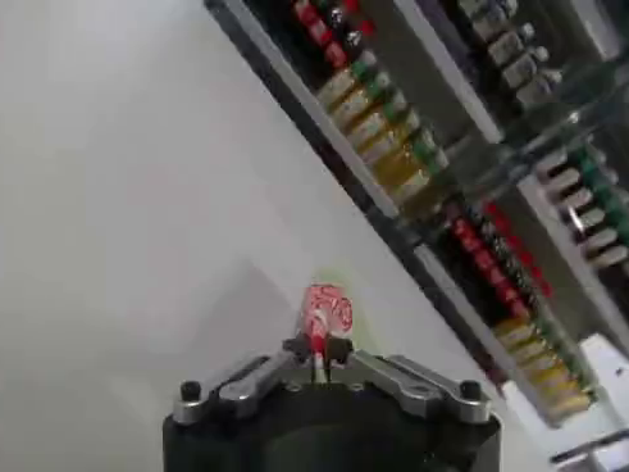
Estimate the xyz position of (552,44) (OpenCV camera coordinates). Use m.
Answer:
(0.736, -0.593, 1.349)

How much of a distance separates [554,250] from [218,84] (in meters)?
1.574

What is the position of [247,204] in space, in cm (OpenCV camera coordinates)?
(-5.2, -2.4, 32.7)

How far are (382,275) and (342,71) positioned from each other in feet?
2.814

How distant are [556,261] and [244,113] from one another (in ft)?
5.193

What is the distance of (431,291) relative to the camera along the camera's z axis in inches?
63.76

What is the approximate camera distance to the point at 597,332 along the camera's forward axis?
5.766ft

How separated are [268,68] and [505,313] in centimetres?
113.0

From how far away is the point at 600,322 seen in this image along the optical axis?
5.663ft

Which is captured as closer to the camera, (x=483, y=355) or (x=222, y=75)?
(x=222, y=75)

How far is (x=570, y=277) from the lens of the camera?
166.2cm

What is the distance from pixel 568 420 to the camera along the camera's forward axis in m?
1.525

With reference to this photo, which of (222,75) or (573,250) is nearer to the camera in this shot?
(222,75)

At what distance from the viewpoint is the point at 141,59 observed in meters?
0.315

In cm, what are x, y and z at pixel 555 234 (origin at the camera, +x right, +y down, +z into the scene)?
(72.5, -0.6, 131.1)

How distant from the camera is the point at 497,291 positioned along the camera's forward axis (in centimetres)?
138.5

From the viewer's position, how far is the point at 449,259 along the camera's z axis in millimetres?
1382

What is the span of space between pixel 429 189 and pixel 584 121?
0.408m

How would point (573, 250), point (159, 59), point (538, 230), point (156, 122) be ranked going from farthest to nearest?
point (538, 230)
point (573, 250)
point (159, 59)
point (156, 122)

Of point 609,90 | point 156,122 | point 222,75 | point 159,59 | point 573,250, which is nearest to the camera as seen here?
point 156,122

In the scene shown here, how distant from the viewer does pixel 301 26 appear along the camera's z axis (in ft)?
3.822

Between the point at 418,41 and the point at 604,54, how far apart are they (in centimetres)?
51.1

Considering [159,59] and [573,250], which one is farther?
[573,250]
